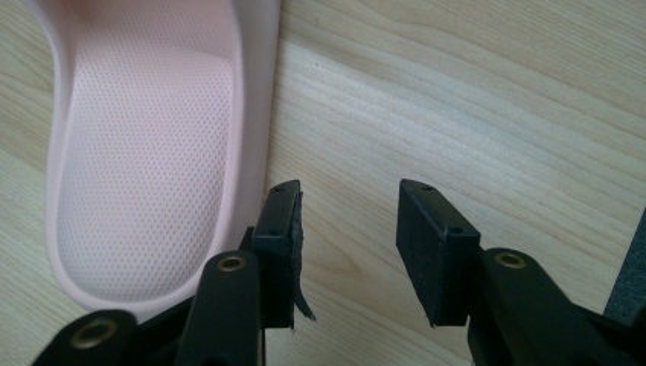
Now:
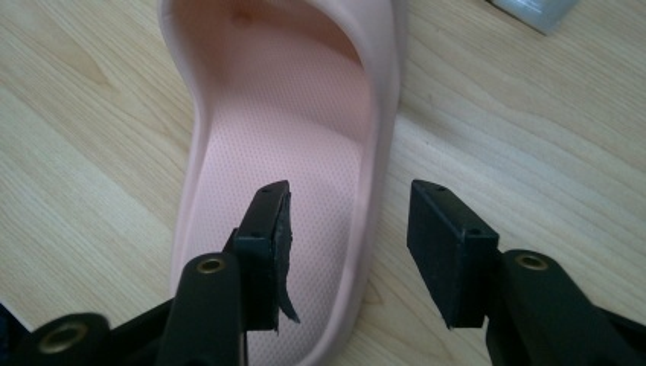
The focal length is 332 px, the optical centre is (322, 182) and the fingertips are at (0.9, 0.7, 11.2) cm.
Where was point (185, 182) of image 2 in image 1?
[51, 137]
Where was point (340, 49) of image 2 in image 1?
out of view
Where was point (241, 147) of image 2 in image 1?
[111, 84]
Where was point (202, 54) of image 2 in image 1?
out of view
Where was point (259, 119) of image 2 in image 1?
[130, 54]
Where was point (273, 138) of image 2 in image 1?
[145, 69]
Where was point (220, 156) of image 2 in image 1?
[88, 97]
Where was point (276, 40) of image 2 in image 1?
out of view
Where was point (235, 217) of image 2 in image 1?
[105, 167]
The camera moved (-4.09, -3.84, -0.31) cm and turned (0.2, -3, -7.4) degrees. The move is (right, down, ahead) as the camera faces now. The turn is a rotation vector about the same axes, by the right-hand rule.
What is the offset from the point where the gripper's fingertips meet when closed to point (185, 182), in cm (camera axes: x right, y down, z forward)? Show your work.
In image 1: (51, 137)
Lens distortion: small
Without the rotation = (51, 137) rotated by (-0.2, 3, 7.4) degrees = (86, 108)
Disparity in x = 86 - 185 = -99 px
Pixels from centre = 86 - 322 = -236 px
Depth = (focal length * move right - pixels from centre * move ahead) / disparity = (332 * (-4.09) - (-236) * (-0.31)) / (-99) = (-1357.88 - 73.16) / (-99) = -1431.04 / (-99) = 14.5 cm
Right of the camera = (x - centre x) * depth / focal length = (185 - 322) * 14.5 / 332 = -6.0 cm
Down from the camera = (y - centre y) * depth / focal length = (182 - 182) * 14.5 / 332 = 0.0 cm
Offset = (right, down, depth) - fingertips = (-6.0, 0.0, 14.5) - (0.9, 0.7, 11.2) = (-6.9, -0.7, 3.3) cm
Would closing now pinch that exact spot? no
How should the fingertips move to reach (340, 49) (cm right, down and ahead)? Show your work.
In image 1: out of view, so can't triangulate
Depth: about 16.4 cm
Right of the camera = (x - centre x) * depth / focal length = (340 - 322) * 16.4 / 332 = 0.9 cm
Down from the camera = (y - centre y) * depth / focal length = (49 - 182) * 16.4 / 332 = -6.6 cm
Offset = (right, down, depth) - fingertips = (0.9, -6.6, 16.4) - (0.9, 0.7, 11.2) = (0.0, -7.3, 5.2) cm
Would closing now pinch that exact spot? no
